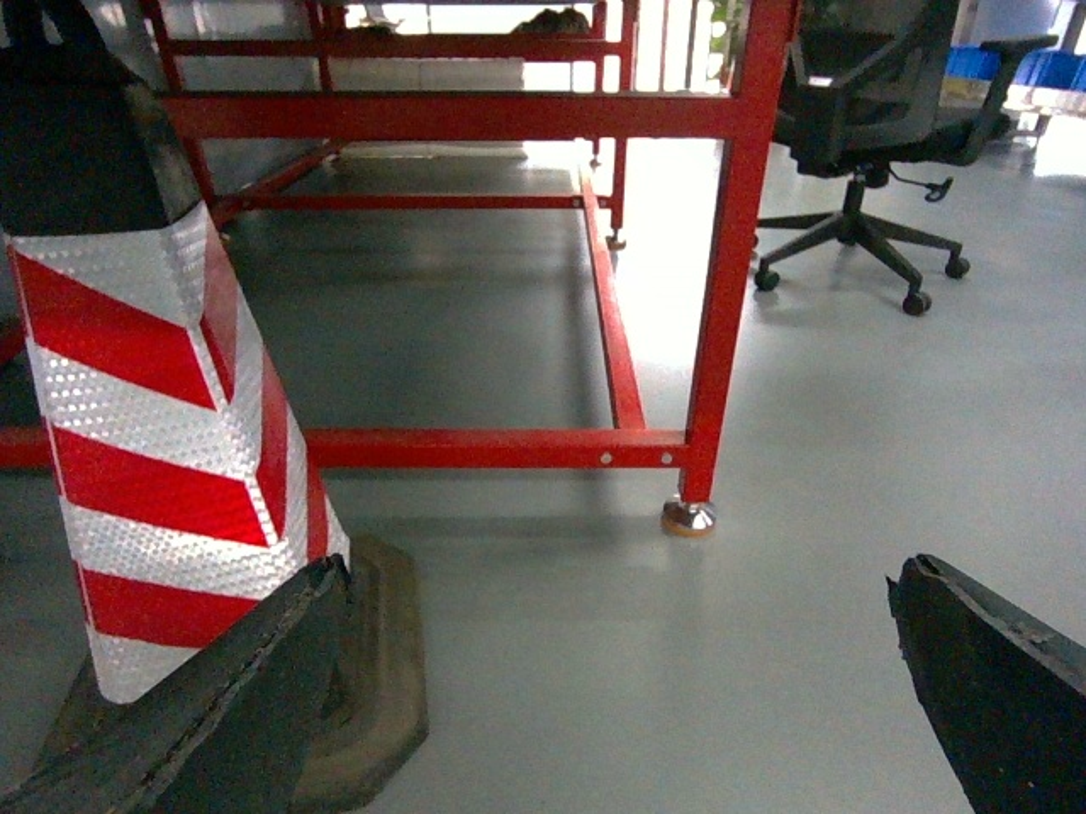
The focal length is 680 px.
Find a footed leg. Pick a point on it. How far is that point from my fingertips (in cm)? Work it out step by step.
Where the fingertips would meet: pixel (614, 575), depth ≈ 10.1 cm
Footed leg: pixel (688, 514), depth ≈ 95.3 cm
Ahead = object depth - fingertip depth = 95.3 - 10.1 = 85.2 cm
Right of the fingertips ≈ 17.8 cm
Down from the fingertips ≈ 10.8 cm
Distance = √(ahead² + right² + down²) = √(85.2² + 17.8² + 10.8²) = 87.7 cm
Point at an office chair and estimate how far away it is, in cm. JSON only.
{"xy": [866, 102], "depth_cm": 145.8}
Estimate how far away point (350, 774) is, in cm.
63.9
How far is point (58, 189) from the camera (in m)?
0.446
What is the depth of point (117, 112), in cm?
44.2
